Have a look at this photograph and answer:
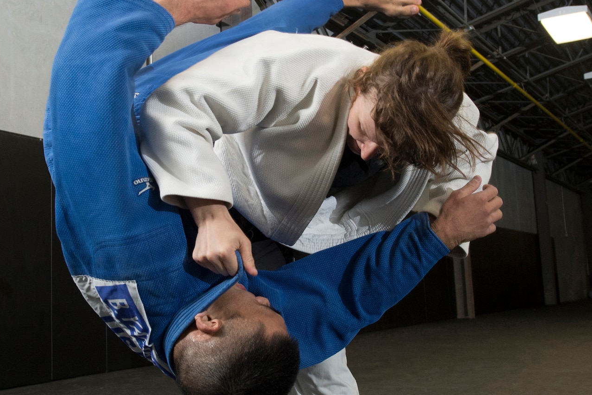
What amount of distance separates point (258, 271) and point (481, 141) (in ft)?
2.19

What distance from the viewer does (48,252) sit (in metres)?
4.20

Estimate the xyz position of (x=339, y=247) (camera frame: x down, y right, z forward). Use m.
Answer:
(0.12, 0.11, 1.46)

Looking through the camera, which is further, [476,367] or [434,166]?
[476,367]

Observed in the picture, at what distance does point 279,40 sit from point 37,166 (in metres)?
3.44

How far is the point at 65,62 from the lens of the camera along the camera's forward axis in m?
1.07

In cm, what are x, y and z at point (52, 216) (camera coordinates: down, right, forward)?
(14, -182, 432)

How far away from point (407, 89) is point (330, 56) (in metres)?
0.23

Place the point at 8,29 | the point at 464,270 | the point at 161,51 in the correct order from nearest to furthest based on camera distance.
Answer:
the point at 8,29 → the point at 161,51 → the point at 464,270

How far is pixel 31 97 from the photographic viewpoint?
4.29 metres

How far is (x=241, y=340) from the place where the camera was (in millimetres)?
1063

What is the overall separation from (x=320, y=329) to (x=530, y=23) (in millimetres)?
8573

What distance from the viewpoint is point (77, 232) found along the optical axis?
1.09 m

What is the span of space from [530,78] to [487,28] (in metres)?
2.49

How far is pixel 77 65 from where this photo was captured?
105 centimetres

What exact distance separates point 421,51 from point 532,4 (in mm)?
7695

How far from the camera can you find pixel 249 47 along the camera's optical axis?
48.2 inches

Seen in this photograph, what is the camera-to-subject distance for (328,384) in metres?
1.48

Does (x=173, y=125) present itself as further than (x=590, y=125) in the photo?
No

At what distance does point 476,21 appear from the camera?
792 centimetres

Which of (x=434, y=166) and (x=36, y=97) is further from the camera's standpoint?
(x=36, y=97)

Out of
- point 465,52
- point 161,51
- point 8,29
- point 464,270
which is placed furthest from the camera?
point 464,270

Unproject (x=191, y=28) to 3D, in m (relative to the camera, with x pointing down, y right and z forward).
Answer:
(-1.65, -1.02, 5.65)
